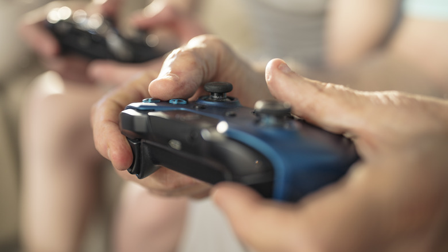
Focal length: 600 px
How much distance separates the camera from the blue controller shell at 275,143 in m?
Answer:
Roughly 0.302 m from the viewpoint.
